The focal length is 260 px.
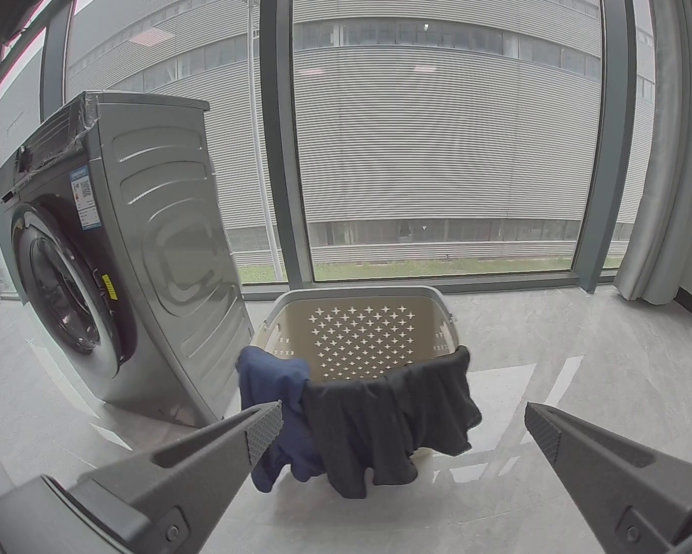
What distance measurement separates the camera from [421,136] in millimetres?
963

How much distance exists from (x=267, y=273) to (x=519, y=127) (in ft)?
4.451

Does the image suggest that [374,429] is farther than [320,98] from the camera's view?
No

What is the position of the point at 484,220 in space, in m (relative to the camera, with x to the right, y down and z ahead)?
(0.637, -0.268, 1.093)

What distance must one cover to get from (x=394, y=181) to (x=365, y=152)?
0.565 ft

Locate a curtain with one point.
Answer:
[661,140]

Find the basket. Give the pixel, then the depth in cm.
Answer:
[361, 330], 65.8 cm

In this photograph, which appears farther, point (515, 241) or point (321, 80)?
point (515, 241)

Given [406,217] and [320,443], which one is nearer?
[320,443]

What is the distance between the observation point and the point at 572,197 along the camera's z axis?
0.972 metres

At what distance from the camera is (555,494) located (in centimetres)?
36.4

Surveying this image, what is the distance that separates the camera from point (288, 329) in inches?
24.50

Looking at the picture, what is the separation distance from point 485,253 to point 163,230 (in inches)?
49.69

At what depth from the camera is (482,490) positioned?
1.429 feet

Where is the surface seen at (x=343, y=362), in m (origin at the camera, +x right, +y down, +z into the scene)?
(-0.010, 0.237, 0.714)

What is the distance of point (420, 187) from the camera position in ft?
3.482

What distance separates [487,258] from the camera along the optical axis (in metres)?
1.180

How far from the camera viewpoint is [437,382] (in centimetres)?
36.9

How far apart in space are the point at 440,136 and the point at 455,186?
0.228 metres
